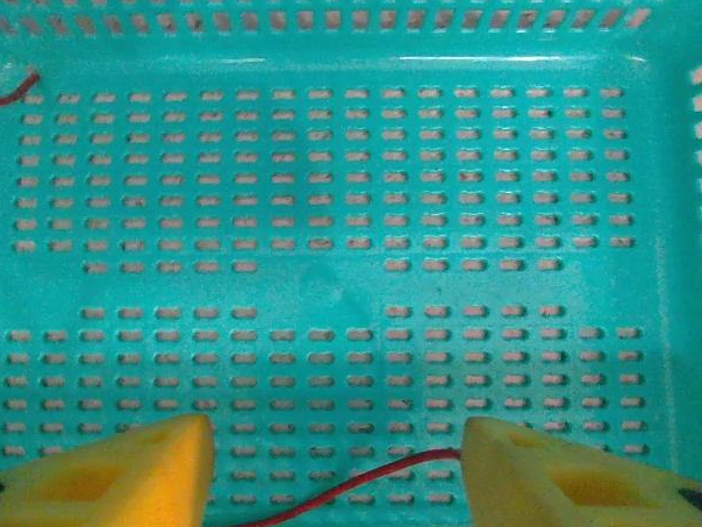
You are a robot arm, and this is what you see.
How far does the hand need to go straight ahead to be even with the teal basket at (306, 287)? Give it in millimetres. about 89 millimeters
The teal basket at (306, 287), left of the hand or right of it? left
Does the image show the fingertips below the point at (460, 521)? no
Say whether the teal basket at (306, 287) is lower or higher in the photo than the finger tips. higher
